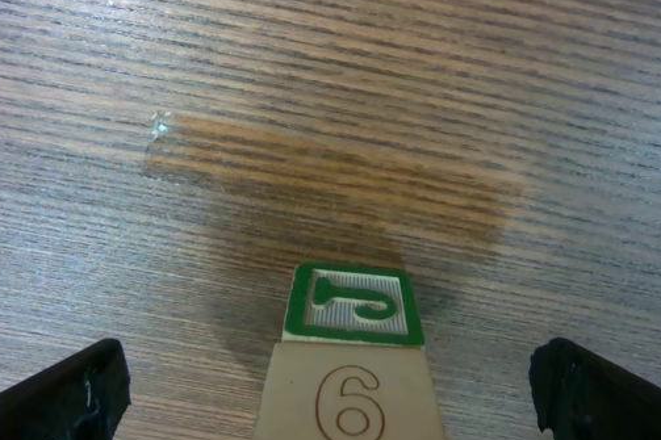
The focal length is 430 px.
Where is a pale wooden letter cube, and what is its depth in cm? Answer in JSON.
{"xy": [350, 394], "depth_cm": 7.3}
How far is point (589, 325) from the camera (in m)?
0.118
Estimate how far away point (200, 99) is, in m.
0.099
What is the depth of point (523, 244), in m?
0.109
